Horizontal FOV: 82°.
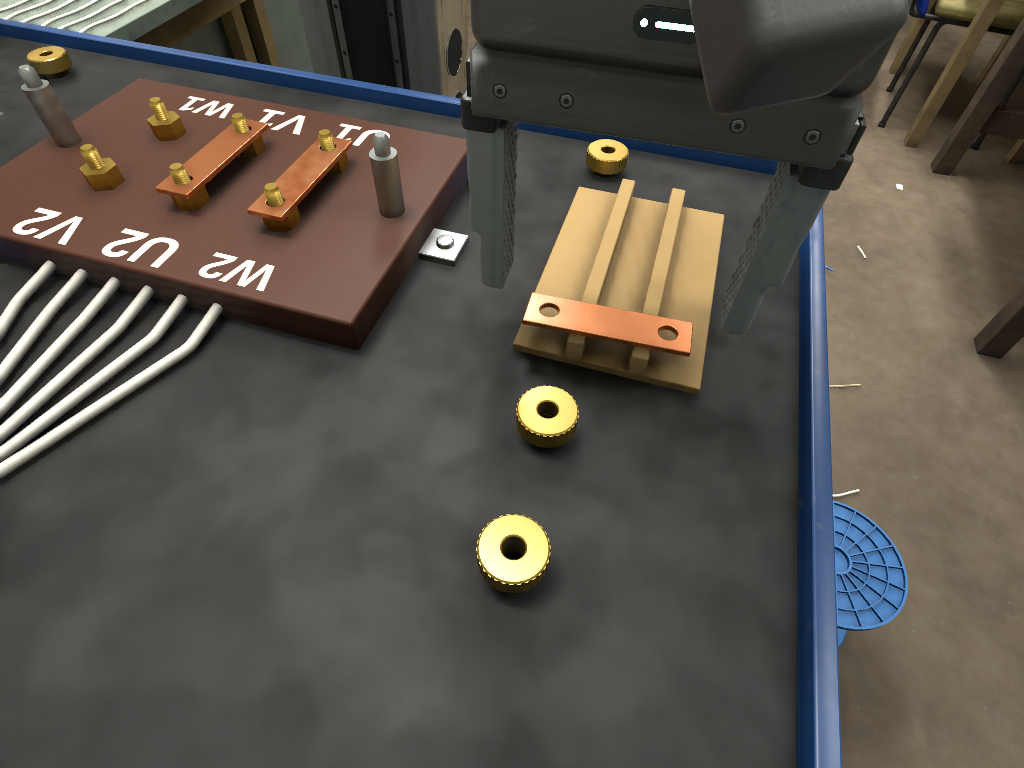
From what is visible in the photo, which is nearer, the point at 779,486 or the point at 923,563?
the point at 779,486

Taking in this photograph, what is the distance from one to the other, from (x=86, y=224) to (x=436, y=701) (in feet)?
0.978

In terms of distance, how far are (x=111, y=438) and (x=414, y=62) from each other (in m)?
0.756

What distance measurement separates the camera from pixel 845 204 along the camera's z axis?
2.017 metres

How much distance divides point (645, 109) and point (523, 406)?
0.402ft

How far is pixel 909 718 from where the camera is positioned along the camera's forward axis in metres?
1.048

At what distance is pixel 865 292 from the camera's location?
1.742 meters

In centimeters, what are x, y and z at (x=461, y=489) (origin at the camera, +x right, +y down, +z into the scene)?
(-2.1, 4.3, 24.0)

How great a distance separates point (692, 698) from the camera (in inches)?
7.66

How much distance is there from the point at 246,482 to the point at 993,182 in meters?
2.744

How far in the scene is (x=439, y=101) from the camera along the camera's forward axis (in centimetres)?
42.3

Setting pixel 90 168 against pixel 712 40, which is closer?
pixel 712 40

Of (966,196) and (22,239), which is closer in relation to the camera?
(22,239)

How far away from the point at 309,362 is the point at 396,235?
8.2 cm

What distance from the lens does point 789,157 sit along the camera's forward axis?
17.3cm

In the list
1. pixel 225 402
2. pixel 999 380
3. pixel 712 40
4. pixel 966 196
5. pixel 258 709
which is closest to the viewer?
pixel 712 40

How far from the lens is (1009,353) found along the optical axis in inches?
63.08

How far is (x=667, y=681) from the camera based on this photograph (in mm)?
198

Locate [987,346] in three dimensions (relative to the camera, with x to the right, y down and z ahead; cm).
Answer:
(126.9, -10.0, 157.0)

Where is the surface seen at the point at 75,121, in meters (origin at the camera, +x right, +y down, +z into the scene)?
(-0.277, -0.167, 0.374)

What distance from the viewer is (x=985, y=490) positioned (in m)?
1.337

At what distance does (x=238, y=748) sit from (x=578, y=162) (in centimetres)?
36.0

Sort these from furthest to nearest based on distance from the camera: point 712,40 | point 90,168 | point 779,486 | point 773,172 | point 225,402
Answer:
1. point 773,172
2. point 90,168
3. point 225,402
4. point 779,486
5. point 712,40
